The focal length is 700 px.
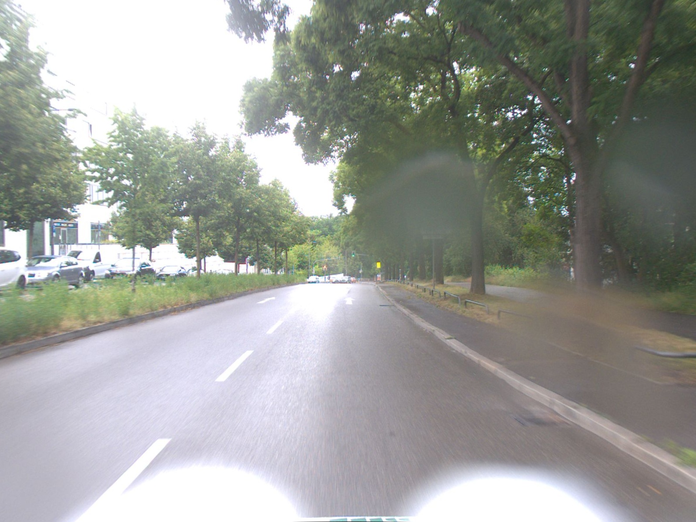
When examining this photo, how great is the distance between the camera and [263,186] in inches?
1503

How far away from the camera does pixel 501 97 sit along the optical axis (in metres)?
22.5

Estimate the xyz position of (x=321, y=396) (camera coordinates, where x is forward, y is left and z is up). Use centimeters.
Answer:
(791, 30, -146)

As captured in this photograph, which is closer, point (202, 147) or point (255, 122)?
point (255, 122)

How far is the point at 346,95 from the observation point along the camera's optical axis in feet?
61.9

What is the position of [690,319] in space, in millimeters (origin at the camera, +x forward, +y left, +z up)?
(15094, -7367, -1209)

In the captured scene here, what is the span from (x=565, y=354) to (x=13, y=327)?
338 inches

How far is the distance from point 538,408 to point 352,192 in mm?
37775

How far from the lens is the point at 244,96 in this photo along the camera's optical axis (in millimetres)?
23719

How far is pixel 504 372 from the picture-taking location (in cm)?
945

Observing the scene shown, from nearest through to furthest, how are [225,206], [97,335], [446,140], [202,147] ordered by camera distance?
[97,335] → [446,140] → [202,147] → [225,206]

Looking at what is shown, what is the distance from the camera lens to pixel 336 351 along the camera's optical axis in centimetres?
1191

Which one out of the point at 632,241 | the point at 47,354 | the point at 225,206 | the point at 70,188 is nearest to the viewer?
the point at 47,354

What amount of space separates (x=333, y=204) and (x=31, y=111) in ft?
111

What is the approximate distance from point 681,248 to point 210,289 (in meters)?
16.4

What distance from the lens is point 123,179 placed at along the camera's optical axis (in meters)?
21.4

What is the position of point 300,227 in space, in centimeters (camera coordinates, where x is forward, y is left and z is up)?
(5621, 377, 255)

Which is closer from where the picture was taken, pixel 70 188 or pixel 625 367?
pixel 625 367

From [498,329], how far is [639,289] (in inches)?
423

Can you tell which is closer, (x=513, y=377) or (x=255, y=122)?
(x=513, y=377)

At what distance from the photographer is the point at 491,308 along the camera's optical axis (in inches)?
726

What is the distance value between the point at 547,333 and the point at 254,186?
2795cm

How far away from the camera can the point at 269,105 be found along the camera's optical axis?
22200 mm
